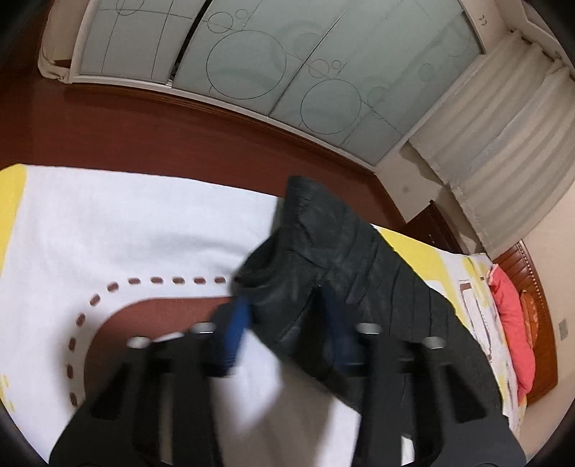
1. What distance is point [395, 107] from the camera at, in feet? Use a full sentence.
In this image, the depth of point [395, 107] is roughly 4.9 ft.
2. What distance is there between point [139, 296] and point [267, 409], in feet? Use a full sentence.
The direct distance between point [139, 296] and point [267, 409] works out to 0.3 ft.
3. Find the depth of point [164, 266]. Report lengths in feet. Use a full sentence.
From the viewpoint of this photo, point [164, 266] is 0.3 ft away.
4. Between point [139, 296] and point [291, 132], which is further from where the shot was taken? Use a full sentence.
Between point [291, 132] and point [139, 296], the greater distance from the camera belongs to point [291, 132].
5. Of the two, point [267, 409] and point [297, 126], which one is farther back? Use a full sentence.
Of point [267, 409] and point [297, 126], the one sitting further away is point [297, 126].
6. Camera-to-point [436, 184] range, in feet? Use a full sentence.
The distance between the lens and point [436, 184] is 5.2 ft.
7. Q: distance between point [297, 126] and point [291, 132], in feet? Use a full sentence.
In the real scene, point [297, 126] and point [291, 132] are separated by 0.2 ft, point to point.
8. Compute the norm of the vector from point [436, 184] to point [395, 107]. Report lengths in feet. Use a full sentence.
Taking depth into account, point [436, 184] and point [395, 107] are 2.4 ft apart.
